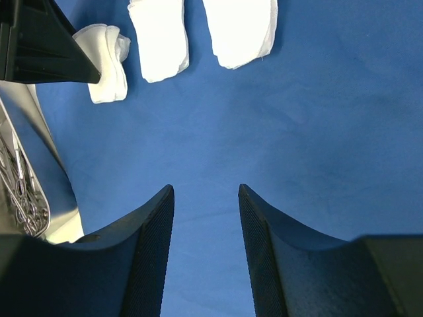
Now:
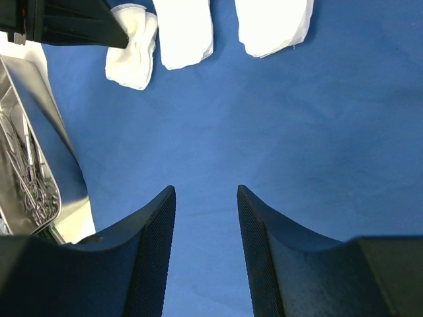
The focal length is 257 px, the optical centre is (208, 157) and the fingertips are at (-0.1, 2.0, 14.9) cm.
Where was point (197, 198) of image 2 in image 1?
[182, 205]
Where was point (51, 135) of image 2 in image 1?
[41, 149]
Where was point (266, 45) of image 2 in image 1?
[238, 57]
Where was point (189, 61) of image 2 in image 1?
[167, 74]
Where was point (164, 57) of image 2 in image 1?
[144, 70]
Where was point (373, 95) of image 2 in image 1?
[338, 101]
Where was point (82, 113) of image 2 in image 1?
[69, 127]
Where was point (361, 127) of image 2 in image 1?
[329, 132]
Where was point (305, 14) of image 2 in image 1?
[269, 28]
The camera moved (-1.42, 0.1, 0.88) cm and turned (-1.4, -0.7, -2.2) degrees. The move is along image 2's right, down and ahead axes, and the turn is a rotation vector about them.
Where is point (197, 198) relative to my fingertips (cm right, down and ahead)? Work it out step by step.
Match in image 1: (182, 205)
Lens distortion: small, but the point shifts too little to triangulate reliably
Estimated depth ≈ 24.2 cm
Right of the camera = (x - centre x) × depth / focal length = (197 - 208) × 24.2 / 257 = -1.0 cm
Down from the camera = (y - centre y) × depth / focal length = (198 - 157) × 24.2 / 257 = 3.9 cm
Offset = (right, down, depth) - fingertips = (-1.0, 3.9, 24.2) - (-0.1, 2.0, 14.9) = (-0.9, 1.9, 9.3) cm
If I closed now, would that point be between the fingertips? no
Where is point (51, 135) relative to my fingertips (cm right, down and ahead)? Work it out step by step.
Match in image 1: (41, 149)
Lens distortion: small
Without the rotation = (41, 149) rotated by (1.4, 0.7, 2.2) degrees = (46, 136)
Shift in x = 46 - 51 = -5 px, too small to triangulate
Estimated depth ≈ 32.0 cm
Right of the camera ≈ -19.8 cm
Down from the camera ≈ -2.7 cm
Offset = (right, down, depth) - fingertips = (-19.8, -2.7, 32.0) - (-0.1, 2.0, 14.9) = (-19.7, -4.7, 17.1) cm
If I closed now, would that point be between the fingertips? no
